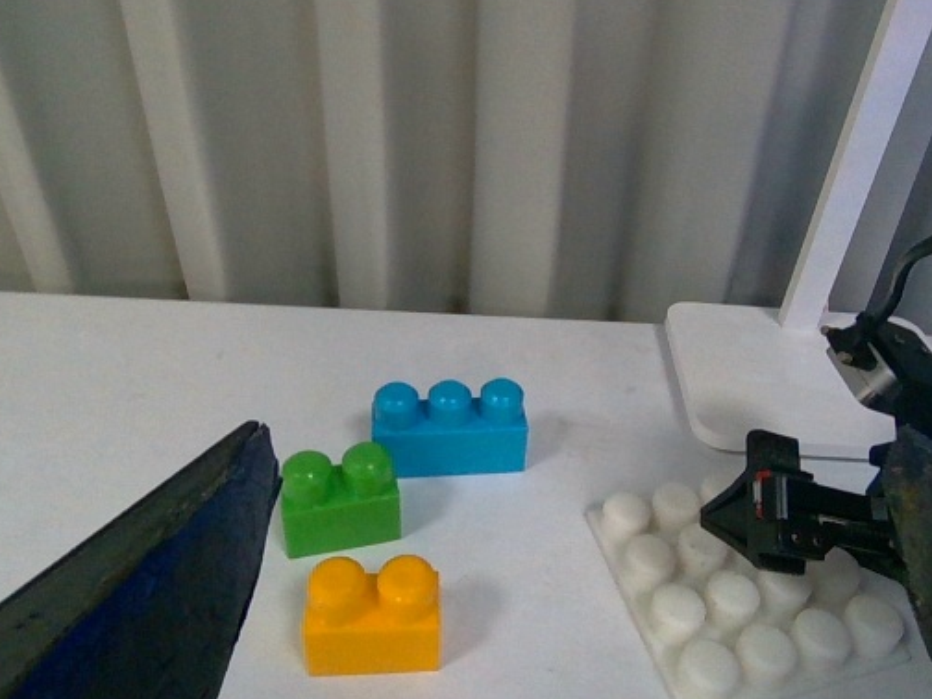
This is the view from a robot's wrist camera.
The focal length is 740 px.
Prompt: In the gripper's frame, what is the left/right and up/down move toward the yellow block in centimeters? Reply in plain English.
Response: The horizontal and vertical correction to target the yellow block is 7.1 centimeters to the left and 22.7 centimeters down.

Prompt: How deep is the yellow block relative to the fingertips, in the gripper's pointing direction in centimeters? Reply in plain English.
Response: Projected onto the approach axis, the distance from the fingertips to the yellow block comes to 14.3 centimeters.

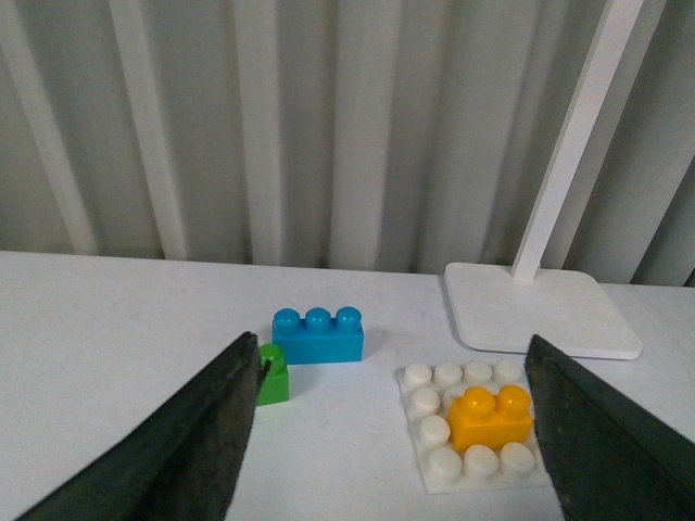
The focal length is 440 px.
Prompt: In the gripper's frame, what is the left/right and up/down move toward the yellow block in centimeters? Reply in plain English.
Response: The horizontal and vertical correction to target the yellow block is 10.3 centimeters to the right and 21.8 centimeters down.

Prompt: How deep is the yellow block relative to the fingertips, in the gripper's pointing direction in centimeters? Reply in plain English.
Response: Projected onto the approach axis, the distance from the fingertips to the yellow block comes to 16.5 centimeters.

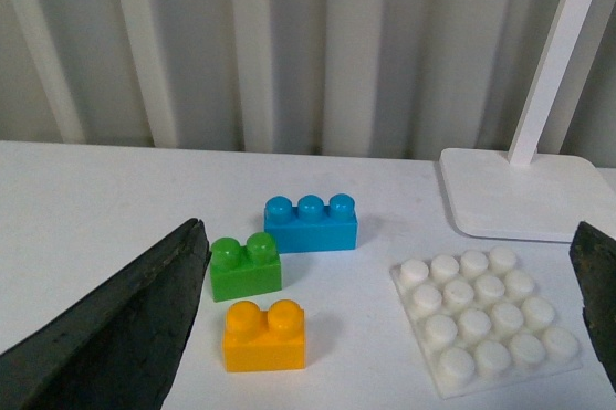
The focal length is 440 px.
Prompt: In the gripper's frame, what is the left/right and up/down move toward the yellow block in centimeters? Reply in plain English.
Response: The horizontal and vertical correction to target the yellow block is 7.1 centimeters to the left and 23.0 centimeters down.

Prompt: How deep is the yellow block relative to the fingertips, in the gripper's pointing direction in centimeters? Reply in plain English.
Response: Projected onto the approach axis, the distance from the fingertips to the yellow block comes to 14.2 centimeters.

